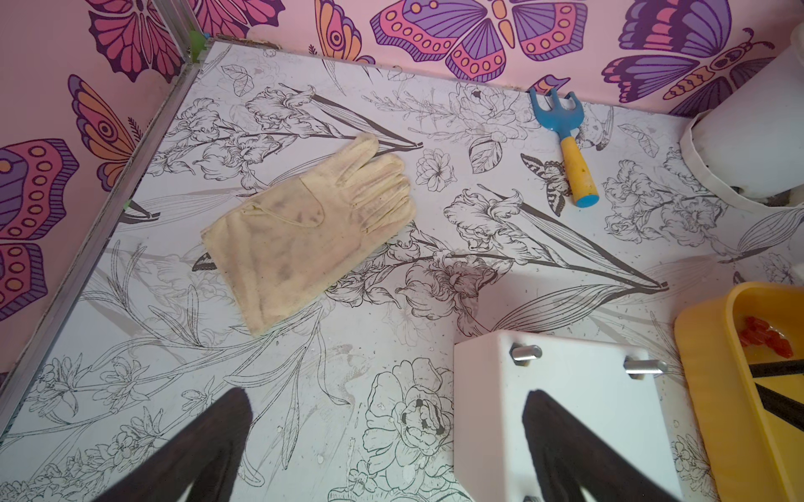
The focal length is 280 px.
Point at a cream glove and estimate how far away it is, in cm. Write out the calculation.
Location: (302, 232)
Opposite edges: (228, 284), (403, 167)
Size in pixels = sqrt((403 - 228)**2 + (284 - 167)**2) = 211 px
Real size ~ 23.2 cm
Depth = focal length * real size / size in pixels = 280 * 23.2 / 211 = 30.8 cm
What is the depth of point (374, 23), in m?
0.419
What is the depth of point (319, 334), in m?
0.288
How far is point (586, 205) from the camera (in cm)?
36.0
